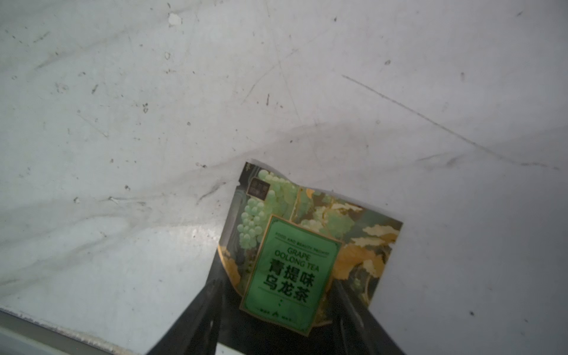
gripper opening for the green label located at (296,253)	1.3 inches
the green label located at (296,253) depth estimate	3.7 inches
